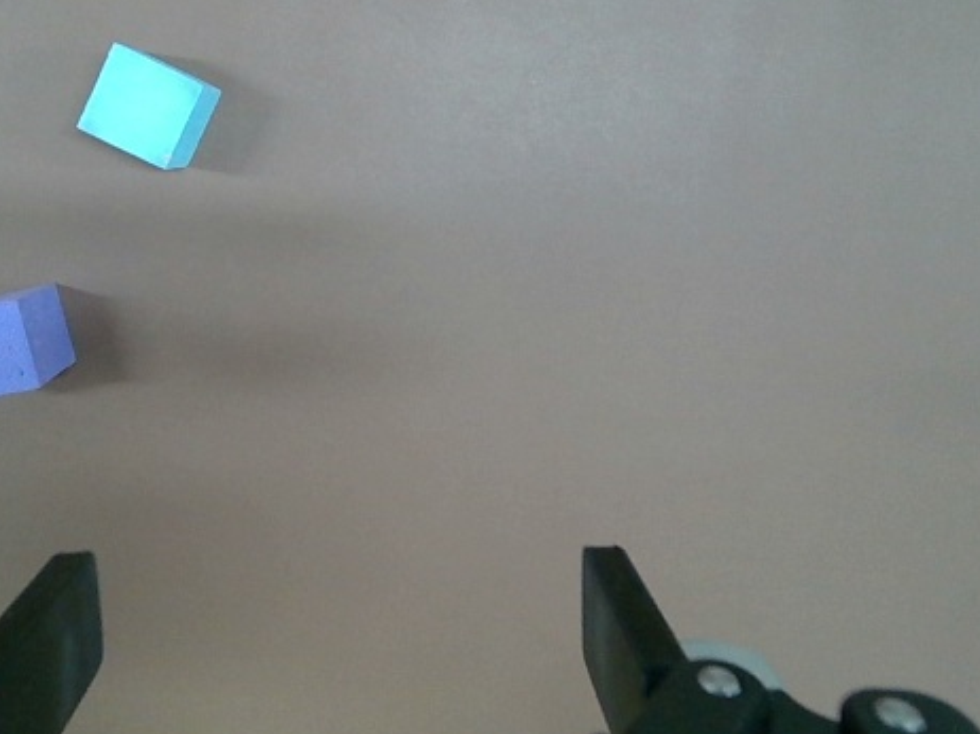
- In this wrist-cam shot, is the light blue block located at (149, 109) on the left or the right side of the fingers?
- Left.
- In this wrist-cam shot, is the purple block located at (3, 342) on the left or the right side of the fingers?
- Left.
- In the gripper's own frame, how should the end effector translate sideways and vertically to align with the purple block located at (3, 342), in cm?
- 23.8 cm to the left / 3.5 cm down.
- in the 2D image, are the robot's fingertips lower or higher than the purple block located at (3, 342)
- Lower.
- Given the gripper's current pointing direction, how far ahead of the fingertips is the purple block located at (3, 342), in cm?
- Around 36.0 cm.
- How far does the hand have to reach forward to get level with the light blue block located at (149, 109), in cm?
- Around 36.4 cm.
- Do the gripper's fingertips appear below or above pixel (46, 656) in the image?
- Above.
